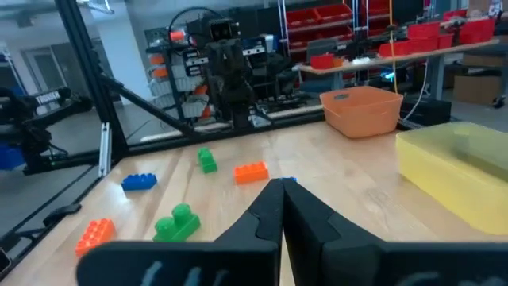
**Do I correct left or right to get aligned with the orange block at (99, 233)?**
left

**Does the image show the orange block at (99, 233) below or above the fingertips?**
below

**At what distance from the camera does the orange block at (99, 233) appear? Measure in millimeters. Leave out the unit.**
372

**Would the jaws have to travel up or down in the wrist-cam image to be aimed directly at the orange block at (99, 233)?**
down

